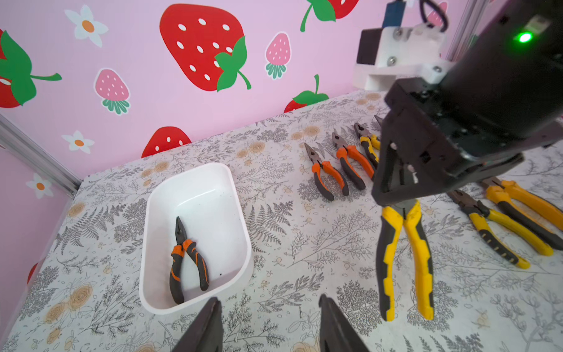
1. Determine whether the surface at [213, 300] is located at a distance greater than 50 mm from the camera.
yep
2. Please tell me the depth of the surface at [32, 7] as seen from the camera. A rough figure will do.
around 381 mm
3. Find which of the surface at [338, 92] and the surface at [323, 181] lies farther from the camera.
the surface at [338, 92]
4. Nearer to camera: the surface at [219, 123], or the surface at [371, 128]?
the surface at [371, 128]
5. What's the depth of the surface at [440, 199] in this frame? A rough figure will do.
around 345 mm
6. How far is the surface at [32, 7] to the surface at [219, 123]? A rough figure will do.
around 380 mm
